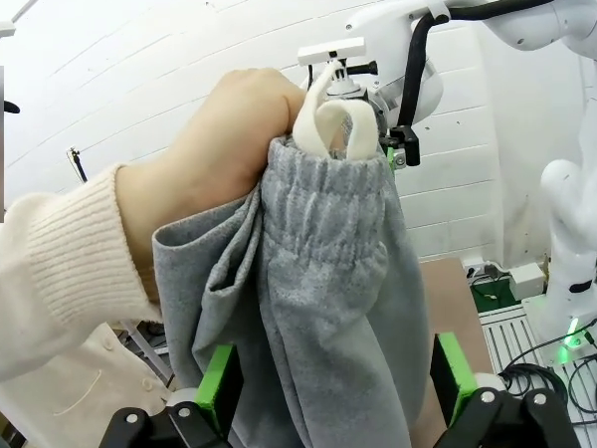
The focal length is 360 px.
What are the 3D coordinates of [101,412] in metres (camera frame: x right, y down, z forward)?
(-0.344, 0.328, 0.502)

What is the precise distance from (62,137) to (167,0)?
1173mm

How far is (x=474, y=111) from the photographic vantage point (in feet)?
5.035

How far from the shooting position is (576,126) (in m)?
1.404

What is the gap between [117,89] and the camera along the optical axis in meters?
1.797

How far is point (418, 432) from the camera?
48.8 centimetres

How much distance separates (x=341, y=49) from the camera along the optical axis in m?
0.353

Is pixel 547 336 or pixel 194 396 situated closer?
pixel 194 396

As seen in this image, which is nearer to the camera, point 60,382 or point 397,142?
point 397,142

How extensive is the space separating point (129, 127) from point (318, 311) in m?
2.098

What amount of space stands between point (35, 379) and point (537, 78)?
2053 millimetres

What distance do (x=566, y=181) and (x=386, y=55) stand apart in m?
0.452

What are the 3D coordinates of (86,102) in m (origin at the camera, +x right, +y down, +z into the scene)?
(-1.301, -0.754, 1.856)

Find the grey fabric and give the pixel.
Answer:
(337, 315)

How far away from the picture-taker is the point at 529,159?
154.3 cm

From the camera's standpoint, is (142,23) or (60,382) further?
(142,23)

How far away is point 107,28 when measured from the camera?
1.624 m

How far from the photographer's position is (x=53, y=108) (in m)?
1.903
